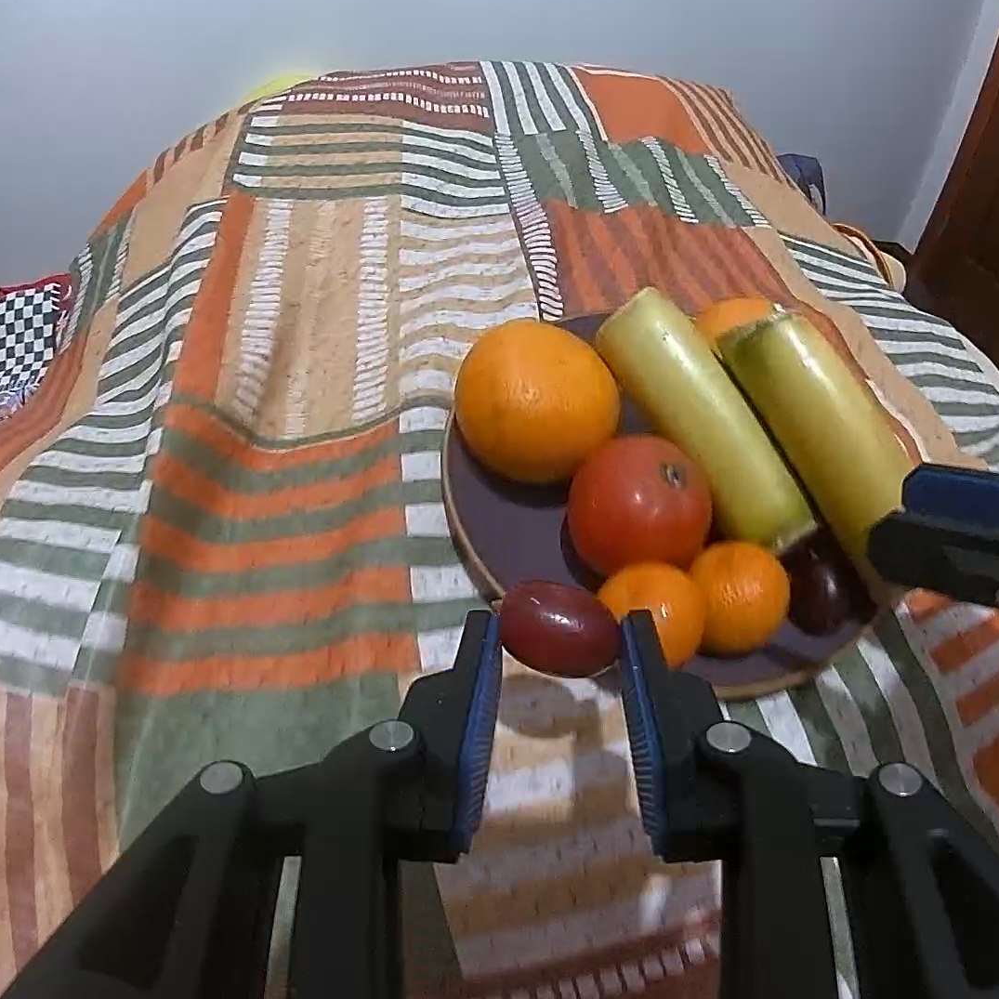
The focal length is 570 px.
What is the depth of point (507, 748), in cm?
16.1
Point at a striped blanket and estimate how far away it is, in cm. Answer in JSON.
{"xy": [282, 440], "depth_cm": 23.1}
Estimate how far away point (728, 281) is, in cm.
34.8
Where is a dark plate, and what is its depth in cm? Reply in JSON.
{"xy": [511, 524], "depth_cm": 20.5}
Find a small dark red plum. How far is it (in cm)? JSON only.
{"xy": [559, 627], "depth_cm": 11.5}
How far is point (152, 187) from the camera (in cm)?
32.9
